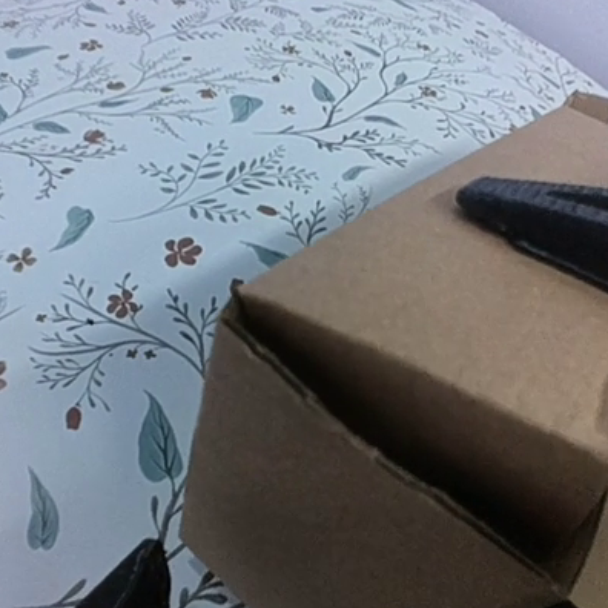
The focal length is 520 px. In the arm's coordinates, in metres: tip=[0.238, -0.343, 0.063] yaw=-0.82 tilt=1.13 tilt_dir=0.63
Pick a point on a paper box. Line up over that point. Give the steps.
Paper box: pixel (452, 340)
Spot straight below the gripper: (325, 571)
Gap right in the image: about -0.003 m
Gap up in the image: about 0.013 m
Image right, in the arm's axes = (cos(yaw), sin(yaw)) = (cos(-0.82), sin(-0.82)) = (0.682, -0.731)
Image up, in the arm's axes = (-sin(yaw), cos(yaw)) = (0.731, 0.682)
Move = gap right * image right + gap up * image up = -0.003 * (0.682, -0.731) + 0.013 * (0.731, 0.682) = (0.007, 0.011) m
Goal = tip + move = (0.238, -0.343) + (0.007, 0.011) = (0.245, -0.332) m
Distance to move = sqrt(0.007^2 + 0.011^2) = 0.013 m
Lined up before moving (within 0.02 m)? 0.013 < 0.02, so yes
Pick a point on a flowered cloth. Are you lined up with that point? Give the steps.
Flowered cloth: pixel (22, 171)
Spot straight below the gripper: (325, 571)
Gap right in the image: about -0.136 m
Gap up in the image: about 0.168 m
Image right, in the arm's axes = (cos(yaw), sin(yaw)) = (cos(-0.82), sin(-0.82)) = (0.682, -0.731)
Image up, in the arm's axes = (-sin(yaw), cos(yaw)) = (0.731, 0.682)
Move = gap right * image right + gap up * image up = -0.136 * (0.682, -0.731) + 0.168 * (0.731, 0.682) = (0.030, 0.214) m
Goal = tip + move = (0.238, -0.343) + (0.030, 0.214) = (0.268, -0.129) m
Distance to move = sqrt(0.030^2 + 0.214^2) = 0.216 m
Lined up (within 0.02 m)? 0.216 >= 0.02, so no
